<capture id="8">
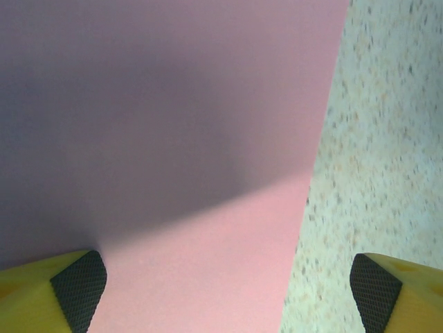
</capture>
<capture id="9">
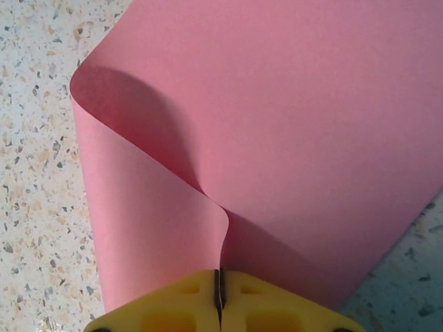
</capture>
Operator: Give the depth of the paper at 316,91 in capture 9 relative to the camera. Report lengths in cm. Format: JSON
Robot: {"value_cm": 8.7}
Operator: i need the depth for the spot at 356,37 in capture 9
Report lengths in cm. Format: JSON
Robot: {"value_cm": 8.3}
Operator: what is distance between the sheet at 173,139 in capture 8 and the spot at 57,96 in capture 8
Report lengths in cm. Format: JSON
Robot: {"value_cm": 3.7}
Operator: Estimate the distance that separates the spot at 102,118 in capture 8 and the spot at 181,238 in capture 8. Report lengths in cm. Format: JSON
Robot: {"value_cm": 5.4}
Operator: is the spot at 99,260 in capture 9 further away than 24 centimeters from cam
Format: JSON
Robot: {"value": false}
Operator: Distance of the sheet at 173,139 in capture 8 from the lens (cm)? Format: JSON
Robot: {"value_cm": 9.7}
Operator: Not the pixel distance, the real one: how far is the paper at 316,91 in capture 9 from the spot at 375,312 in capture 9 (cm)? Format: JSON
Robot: {"value_cm": 5.4}
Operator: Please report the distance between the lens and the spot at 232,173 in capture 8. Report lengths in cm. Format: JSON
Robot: {"value_cm": 11.2}
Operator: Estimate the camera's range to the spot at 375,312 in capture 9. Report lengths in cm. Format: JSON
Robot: {"value_cm": 8.4}
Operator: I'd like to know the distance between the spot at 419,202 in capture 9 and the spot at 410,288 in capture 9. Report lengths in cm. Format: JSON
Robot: {"value_cm": 2.0}
